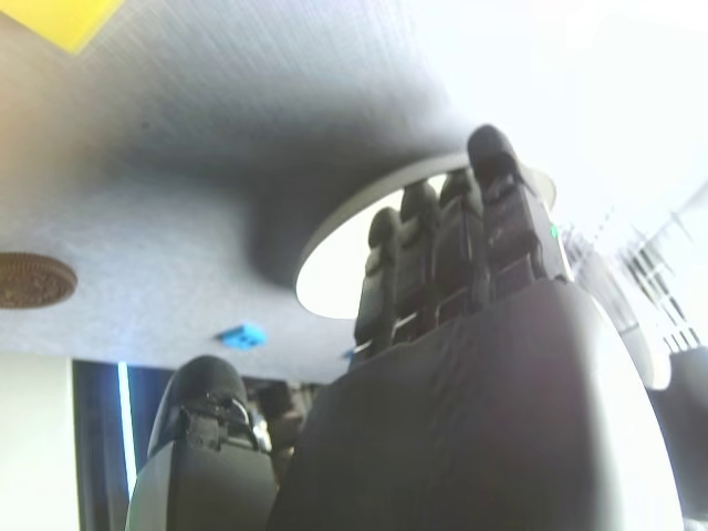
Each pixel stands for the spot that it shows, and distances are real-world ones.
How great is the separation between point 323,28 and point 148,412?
594 millimetres

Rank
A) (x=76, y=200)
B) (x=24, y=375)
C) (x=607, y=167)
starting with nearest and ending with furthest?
(x=76, y=200), (x=607, y=167), (x=24, y=375)

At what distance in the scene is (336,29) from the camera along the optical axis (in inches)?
4.97

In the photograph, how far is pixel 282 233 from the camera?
0.219m

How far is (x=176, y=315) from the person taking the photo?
0.265 metres

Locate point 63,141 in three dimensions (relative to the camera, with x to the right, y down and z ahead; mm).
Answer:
(-113, -51, 127)

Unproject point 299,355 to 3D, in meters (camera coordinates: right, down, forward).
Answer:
(-0.102, 0.094, 0.469)

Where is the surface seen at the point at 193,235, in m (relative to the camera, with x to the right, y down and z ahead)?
(-0.099, -0.025, 0.194)

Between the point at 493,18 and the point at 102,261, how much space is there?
0.711 feet

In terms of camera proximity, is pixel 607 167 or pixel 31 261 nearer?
pixel 31 261

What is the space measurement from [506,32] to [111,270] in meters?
0.227

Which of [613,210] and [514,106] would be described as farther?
[613,210]

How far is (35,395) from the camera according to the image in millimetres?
423

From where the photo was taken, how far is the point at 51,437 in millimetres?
416

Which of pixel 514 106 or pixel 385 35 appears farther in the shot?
pixel 514 106

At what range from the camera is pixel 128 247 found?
18.7 cm

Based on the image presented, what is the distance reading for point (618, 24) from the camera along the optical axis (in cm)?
16.6

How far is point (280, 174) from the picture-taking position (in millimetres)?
176

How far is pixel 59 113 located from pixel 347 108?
0.102m

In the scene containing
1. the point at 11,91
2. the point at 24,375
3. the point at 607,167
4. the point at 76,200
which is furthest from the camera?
the point at 24,375

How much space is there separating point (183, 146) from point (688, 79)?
0.294 metres

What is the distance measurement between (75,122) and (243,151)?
5.8cm

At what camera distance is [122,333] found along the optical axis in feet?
0.857
